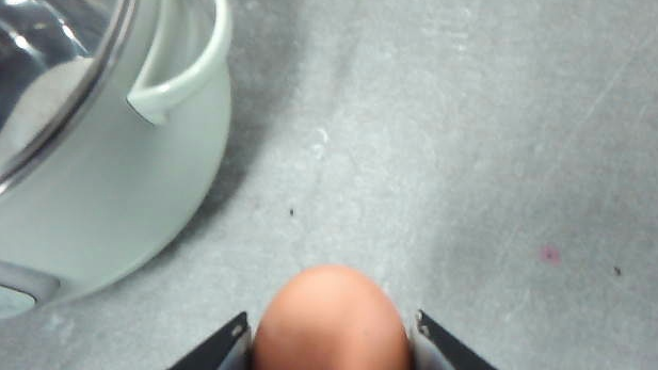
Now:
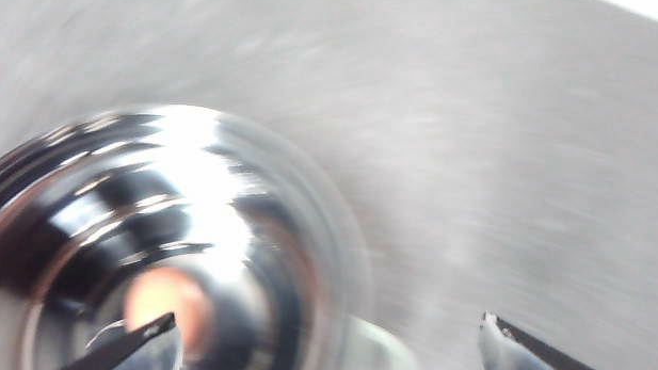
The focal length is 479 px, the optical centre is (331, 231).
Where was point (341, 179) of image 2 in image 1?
out of view
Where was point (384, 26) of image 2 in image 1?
out of view
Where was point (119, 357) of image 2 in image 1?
on the gripper
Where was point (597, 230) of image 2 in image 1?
out of view
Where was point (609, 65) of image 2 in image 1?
out of view
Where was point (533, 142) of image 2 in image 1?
out of view
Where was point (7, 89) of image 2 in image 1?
out of view
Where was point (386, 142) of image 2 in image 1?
out of view
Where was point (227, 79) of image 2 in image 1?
out of view
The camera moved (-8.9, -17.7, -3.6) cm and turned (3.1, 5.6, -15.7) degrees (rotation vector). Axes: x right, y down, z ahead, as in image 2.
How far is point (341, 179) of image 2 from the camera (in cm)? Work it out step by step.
Match in image 1: out of view, so can't triangulate
Depth by eye ≈ 42.1 cm
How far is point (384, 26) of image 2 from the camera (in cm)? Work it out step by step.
Match in image 1: out of view, so can't triangulate
Depth by eye ≈ 47.8 cm
